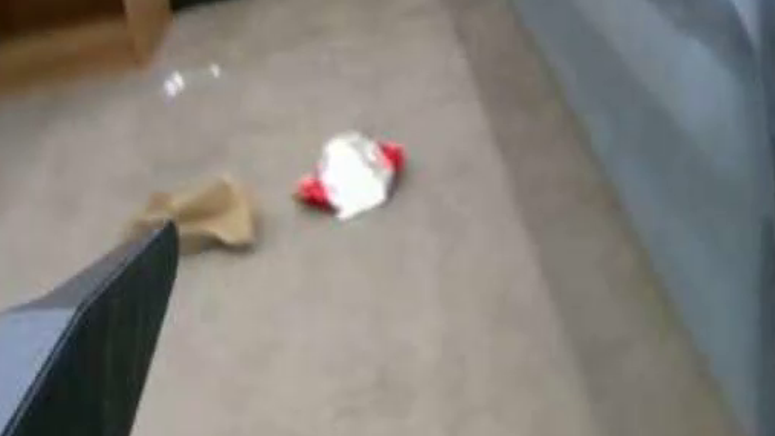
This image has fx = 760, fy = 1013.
How wide is the red-and-white wrapper, so I know how far to open the claw? Report lengths in centimetres.

10.3 centimeters

From this vantage point, how far off is the red-and-white wrapper? Report lengths in centimetres.

103.2 centimeters

